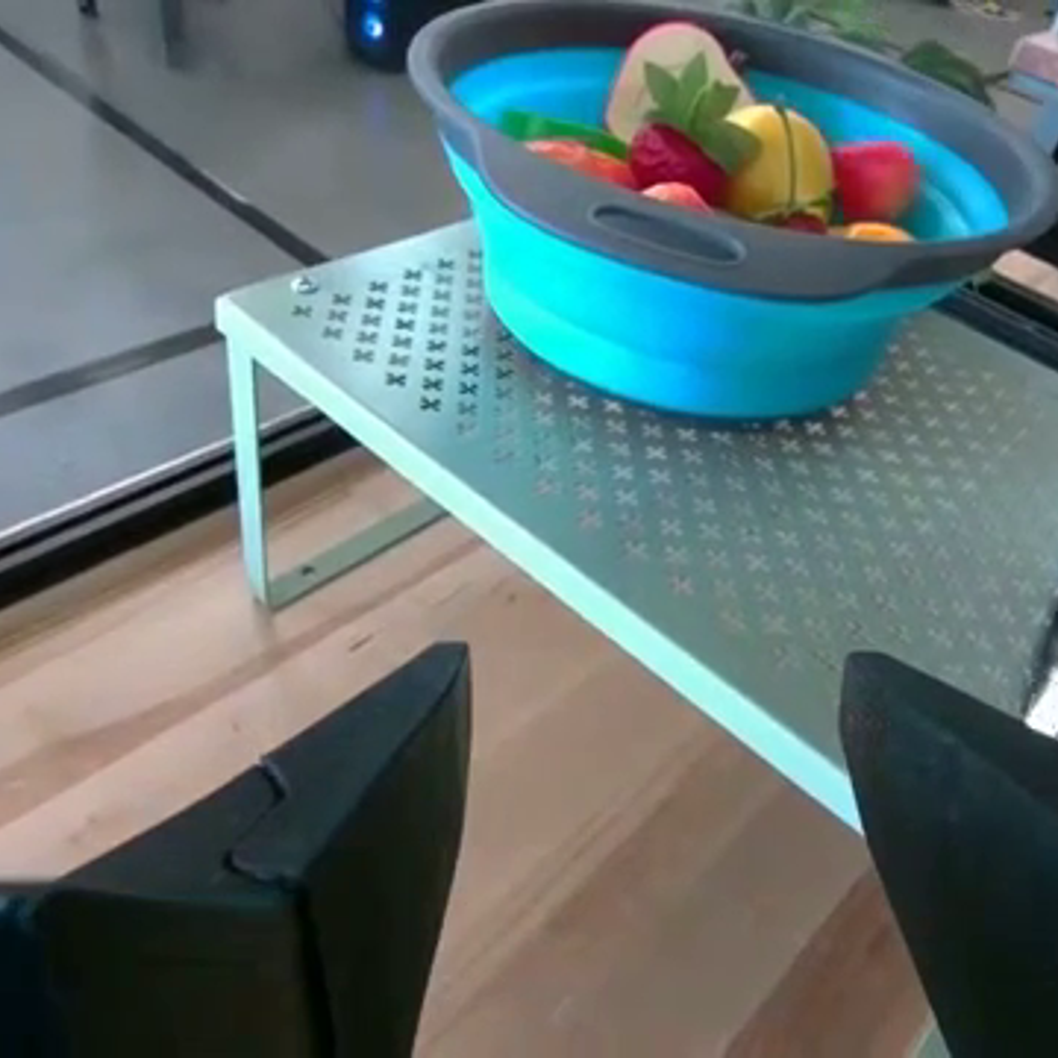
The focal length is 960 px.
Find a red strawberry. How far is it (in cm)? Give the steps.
Location: (668, 160)
Endpoints: (631, 150), (723, 171)
Apparent span = √((723 − 631)² + (171 − 150)²) = 94 px
True span ≈ 2.9 cm
Distance = focal length × true span ÷ apparent span = 960 × 2.9 ÷ 94 = 29.6 cm
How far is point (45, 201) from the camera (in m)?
2.393
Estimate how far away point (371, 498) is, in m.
0.480
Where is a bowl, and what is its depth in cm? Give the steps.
Location: (721, 318)
Endpoints: (443, 142), (960, 282)
Apparent span = √((960 − 443)² + (282 − 142)²) = 536 px
True span ≈ 13.7 cm
Distance = focal length × true span ÷ apparent span = 960 × 13.7 ÷ 536 = 24.5 cm
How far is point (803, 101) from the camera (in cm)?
36.1
